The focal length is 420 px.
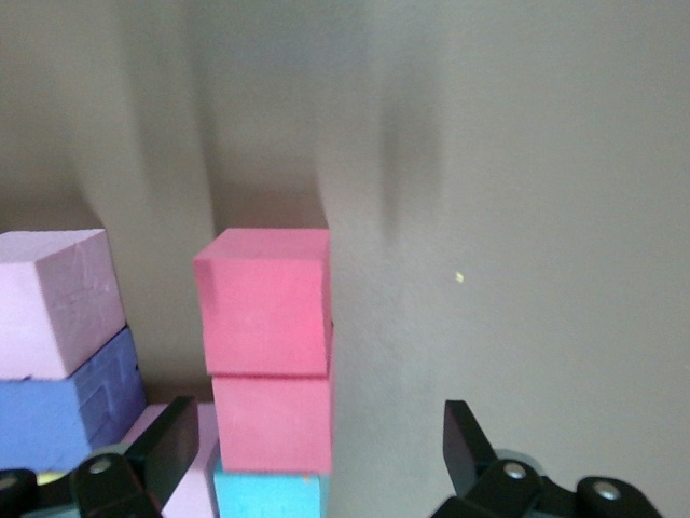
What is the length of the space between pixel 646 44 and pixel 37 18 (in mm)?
307

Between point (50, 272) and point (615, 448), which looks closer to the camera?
point (50, 272)

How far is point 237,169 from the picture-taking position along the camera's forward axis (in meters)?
0.23

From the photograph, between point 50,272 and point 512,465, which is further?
point 50,272

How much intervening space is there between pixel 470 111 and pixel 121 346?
24.5 centimetres

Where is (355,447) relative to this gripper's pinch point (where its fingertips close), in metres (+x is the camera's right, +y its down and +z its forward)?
(0.015, 0.066, 0.127)

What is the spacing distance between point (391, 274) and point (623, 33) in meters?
0.17

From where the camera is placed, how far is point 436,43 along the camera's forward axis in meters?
0.21

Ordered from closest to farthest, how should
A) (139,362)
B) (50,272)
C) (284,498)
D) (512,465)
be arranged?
(512,465)
(50,272)
(284,498)
(139,362)

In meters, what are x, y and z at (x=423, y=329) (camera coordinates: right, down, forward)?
(0.047, 0.041, 0.262)

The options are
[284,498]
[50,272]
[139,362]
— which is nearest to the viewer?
[50,272]

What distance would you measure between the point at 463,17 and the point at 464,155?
2.65 inches

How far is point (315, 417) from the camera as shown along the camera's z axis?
0.666 ft

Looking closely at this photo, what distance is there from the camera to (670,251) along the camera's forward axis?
244mm

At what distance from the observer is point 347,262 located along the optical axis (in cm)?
24.8

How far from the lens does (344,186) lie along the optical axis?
23.4 centimetres

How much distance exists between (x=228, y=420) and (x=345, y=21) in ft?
0.68

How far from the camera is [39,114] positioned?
22.4 centimetres

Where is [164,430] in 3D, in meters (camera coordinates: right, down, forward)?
(-0.055, 0.050, 0.124)

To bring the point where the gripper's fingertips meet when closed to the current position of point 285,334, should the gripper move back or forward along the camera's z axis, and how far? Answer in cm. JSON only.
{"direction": "forward", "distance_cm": 2.3}

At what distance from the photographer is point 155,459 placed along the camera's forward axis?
4.64 inches

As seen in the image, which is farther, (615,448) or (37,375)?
(615,448)

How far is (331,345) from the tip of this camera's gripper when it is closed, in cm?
8.2

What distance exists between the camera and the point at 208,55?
21.3 centimetres

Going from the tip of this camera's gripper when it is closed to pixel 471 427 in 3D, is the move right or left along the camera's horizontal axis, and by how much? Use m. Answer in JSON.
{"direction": "right", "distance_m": 0.049}

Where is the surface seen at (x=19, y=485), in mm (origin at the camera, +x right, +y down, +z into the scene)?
(-75, 51, 96)
